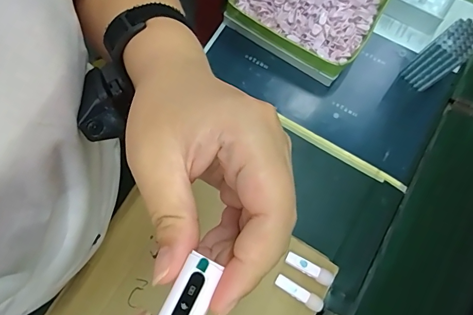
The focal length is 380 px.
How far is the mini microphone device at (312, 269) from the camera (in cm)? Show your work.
Endpoints: (286, 256), (332, 281)
Real span ≈ 7.0 cm
Span in the image = √((332 - 286)² + (281 - 256)²) = 52 px
Depth = focal length × real span / span in the image = 380 × 7.0 / 52 = 51.2 cm
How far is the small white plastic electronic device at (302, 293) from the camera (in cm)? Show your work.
Endpoints: (277, 277), (322, 308)
Real span ≈ 7.2 cm
Span in the image = √((322 - 277)² + (308 - 277)²) = 55 px
Depth = focal length × real span / span in the image = 380 × 7.2 / 55 = 49.7 cm
